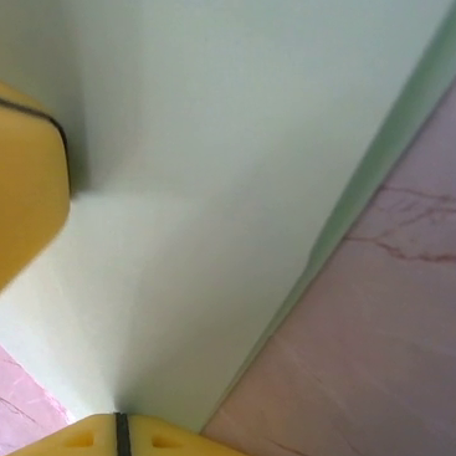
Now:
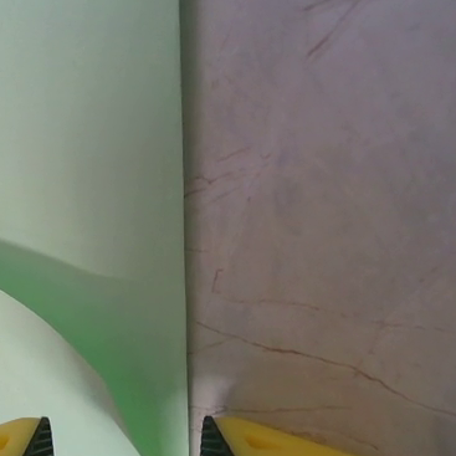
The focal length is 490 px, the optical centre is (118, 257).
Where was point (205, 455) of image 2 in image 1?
on the gripper
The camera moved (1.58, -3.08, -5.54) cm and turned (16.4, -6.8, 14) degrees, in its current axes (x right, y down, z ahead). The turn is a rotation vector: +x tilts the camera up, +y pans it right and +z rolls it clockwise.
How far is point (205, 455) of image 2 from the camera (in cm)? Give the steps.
Match in image 1: it moves with the camera, so can't triangulate
Depth ≈ 8.9 cm
